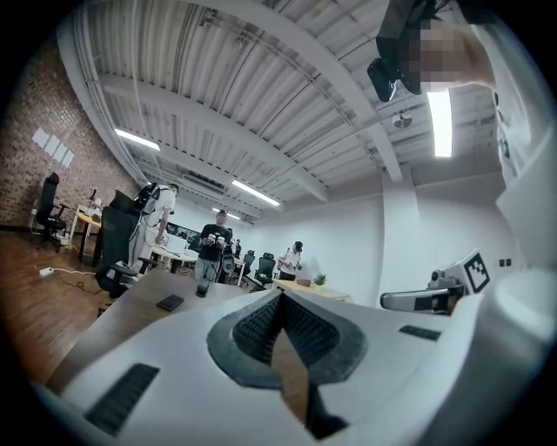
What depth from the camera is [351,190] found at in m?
2.55

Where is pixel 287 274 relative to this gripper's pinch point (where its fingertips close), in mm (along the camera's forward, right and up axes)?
(2608, 163, -1047)

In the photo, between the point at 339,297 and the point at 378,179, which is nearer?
the point at 339,297

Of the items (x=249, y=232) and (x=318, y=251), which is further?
(x=249, y=232)

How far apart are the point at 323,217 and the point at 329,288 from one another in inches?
61.51

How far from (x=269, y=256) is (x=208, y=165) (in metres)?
3.08

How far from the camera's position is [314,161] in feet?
7.64

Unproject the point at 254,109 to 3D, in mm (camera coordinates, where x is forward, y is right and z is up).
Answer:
(1540, -365, 1667)

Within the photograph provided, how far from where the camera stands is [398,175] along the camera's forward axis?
1.54m

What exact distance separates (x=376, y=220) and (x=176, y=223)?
6388mm

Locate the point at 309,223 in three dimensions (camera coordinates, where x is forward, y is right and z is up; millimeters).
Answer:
(3272, 751, 8)

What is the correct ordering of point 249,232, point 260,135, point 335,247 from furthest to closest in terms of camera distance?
1. point 249,232
2. point 335,247
3. point 260,135

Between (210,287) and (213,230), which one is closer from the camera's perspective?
(210,287)

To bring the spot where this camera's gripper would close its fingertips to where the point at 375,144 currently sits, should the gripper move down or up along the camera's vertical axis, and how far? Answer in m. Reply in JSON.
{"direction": "up", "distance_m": 1.033}

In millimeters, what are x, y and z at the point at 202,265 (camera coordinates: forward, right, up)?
(1694, -1115, -599)

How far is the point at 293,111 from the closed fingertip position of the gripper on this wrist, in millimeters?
2130

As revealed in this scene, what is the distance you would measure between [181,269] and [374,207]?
16.451 feet

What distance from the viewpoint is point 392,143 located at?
1.43 metres

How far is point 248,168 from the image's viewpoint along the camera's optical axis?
2.99 meters

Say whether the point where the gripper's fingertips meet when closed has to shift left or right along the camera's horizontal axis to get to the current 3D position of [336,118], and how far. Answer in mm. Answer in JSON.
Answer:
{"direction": "right", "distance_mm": 764}

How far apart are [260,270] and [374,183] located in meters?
3.52

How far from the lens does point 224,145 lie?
235.9 cm

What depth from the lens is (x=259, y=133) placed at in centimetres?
194.1

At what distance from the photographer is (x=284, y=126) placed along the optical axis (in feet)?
5.76

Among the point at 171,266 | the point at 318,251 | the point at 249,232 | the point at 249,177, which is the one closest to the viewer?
the point at 171,266

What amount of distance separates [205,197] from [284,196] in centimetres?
329.1

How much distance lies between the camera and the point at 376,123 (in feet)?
3.23
